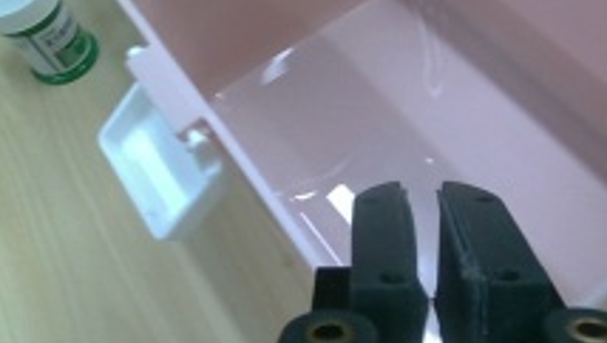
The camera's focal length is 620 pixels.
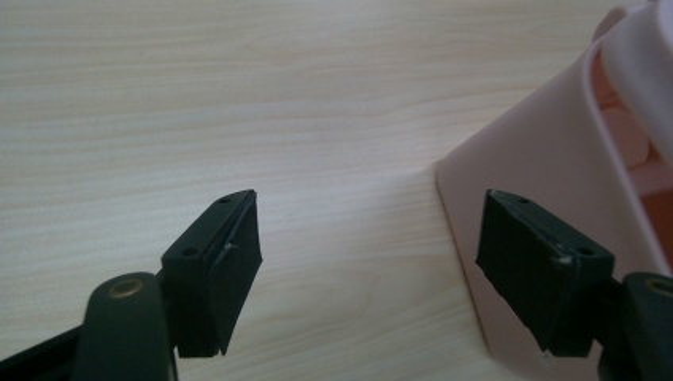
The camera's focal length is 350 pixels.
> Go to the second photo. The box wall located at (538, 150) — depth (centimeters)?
15.2
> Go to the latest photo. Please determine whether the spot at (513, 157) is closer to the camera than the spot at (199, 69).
Yes.
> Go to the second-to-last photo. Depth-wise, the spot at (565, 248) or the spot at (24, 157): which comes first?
spot at (565, 248)
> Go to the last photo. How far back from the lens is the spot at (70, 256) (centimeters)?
18.6
